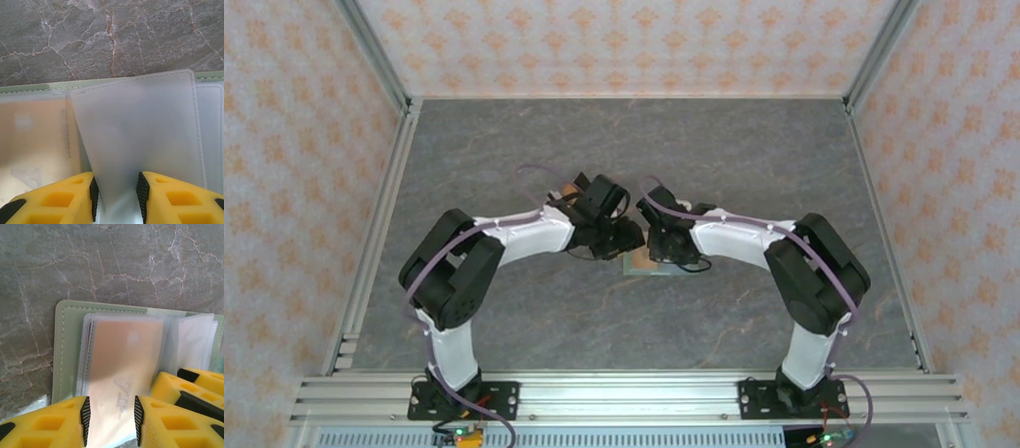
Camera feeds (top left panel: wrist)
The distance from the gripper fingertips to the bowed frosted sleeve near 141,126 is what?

about 3.1 centimeters

